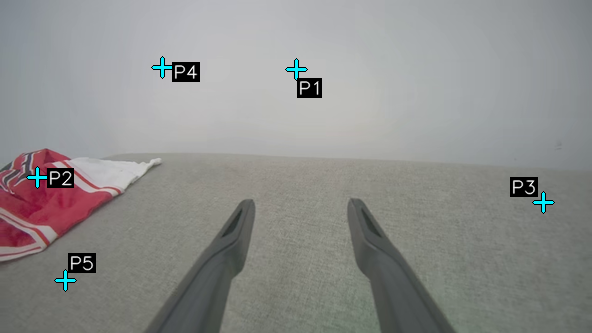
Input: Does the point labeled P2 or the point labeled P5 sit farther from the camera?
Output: the point labeled P2
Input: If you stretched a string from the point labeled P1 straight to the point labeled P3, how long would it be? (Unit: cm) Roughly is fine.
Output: 36 cm
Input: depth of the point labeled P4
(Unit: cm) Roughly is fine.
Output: 48 cm
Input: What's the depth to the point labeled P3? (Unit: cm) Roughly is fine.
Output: 17 cm
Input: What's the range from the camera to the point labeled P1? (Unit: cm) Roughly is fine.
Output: 40 cm
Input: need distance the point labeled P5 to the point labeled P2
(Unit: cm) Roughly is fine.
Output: 21 cm
